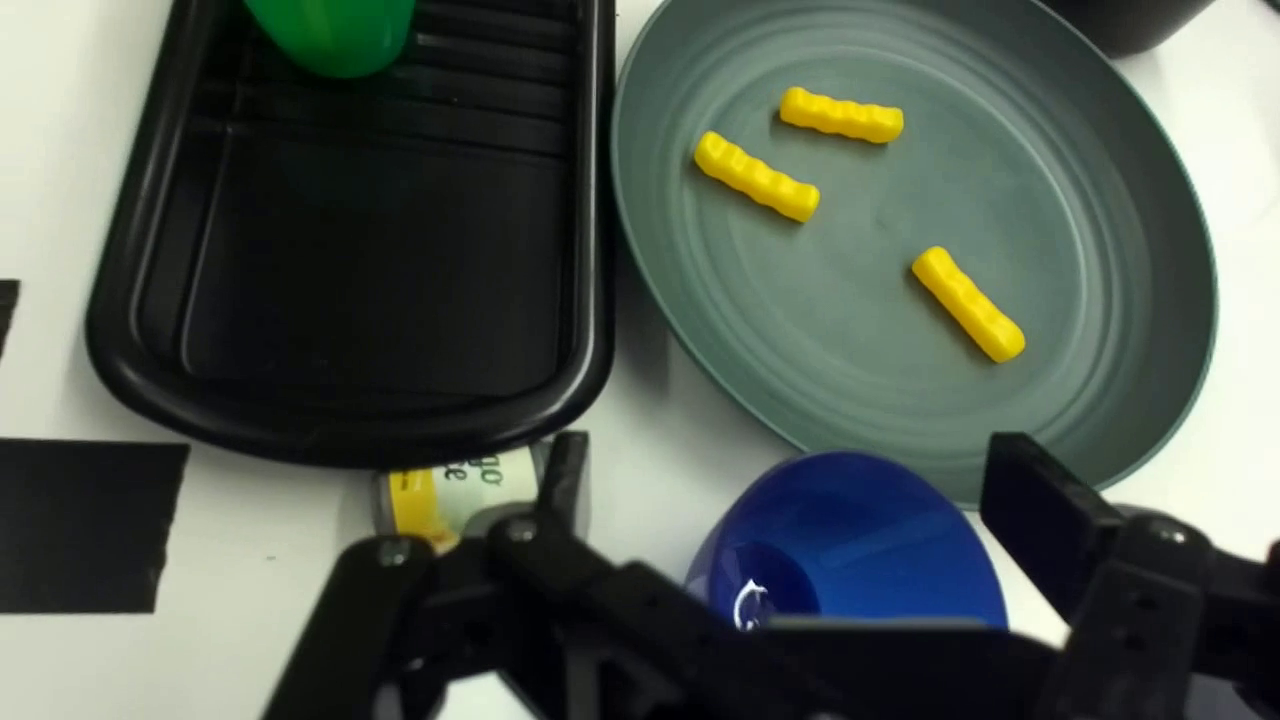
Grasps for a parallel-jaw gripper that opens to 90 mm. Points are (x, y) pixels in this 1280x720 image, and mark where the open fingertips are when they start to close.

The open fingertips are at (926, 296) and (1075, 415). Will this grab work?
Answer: No

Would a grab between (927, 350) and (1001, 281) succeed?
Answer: Yes

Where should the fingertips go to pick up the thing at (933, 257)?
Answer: [[935, 333], [984, 286]]

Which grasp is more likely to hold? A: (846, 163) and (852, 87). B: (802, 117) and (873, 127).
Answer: A

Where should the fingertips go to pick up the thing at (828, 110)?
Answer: [[837, 92], [838, 154]]

